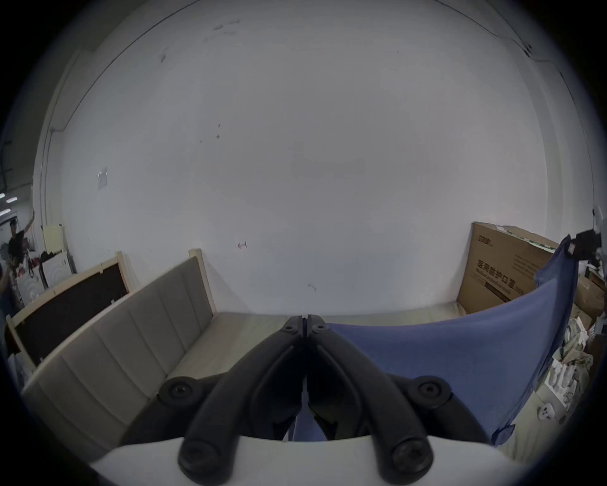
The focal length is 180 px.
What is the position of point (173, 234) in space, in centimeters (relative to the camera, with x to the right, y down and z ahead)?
(-74.3, -5.1, 85.7)

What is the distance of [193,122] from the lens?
2.242 ft

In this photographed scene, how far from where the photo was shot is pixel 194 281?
77.7 cm

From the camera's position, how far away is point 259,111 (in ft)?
2.17

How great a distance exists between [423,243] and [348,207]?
0.43 metres

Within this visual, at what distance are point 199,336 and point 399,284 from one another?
1048mm

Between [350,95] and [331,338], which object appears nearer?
[331,338]

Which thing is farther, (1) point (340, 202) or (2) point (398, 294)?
(2) point (398, 294)

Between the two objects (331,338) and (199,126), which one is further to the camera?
(199,126)

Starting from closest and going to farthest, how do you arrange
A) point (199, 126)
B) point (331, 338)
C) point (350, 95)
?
point (331, 338), point (350, 95), point (199, 126)

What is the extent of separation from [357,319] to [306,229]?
20.41 inches

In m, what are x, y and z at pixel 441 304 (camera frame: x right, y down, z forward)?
(0.823, 0.362, 0.829)

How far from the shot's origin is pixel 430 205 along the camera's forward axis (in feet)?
2.34

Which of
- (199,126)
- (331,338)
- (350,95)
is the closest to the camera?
(331,338)

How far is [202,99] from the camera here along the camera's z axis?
64.4 centimetres

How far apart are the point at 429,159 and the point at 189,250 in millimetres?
1299

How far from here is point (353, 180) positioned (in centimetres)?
72.0

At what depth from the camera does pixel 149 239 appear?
88.0 centimetres

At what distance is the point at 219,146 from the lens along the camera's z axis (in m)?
0.72

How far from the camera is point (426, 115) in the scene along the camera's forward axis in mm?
587

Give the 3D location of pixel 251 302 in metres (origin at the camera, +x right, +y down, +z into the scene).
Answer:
(-0.285, 0.317, 0.921)

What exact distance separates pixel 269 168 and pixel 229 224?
32.6 cm

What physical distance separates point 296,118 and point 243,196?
1.395 feet
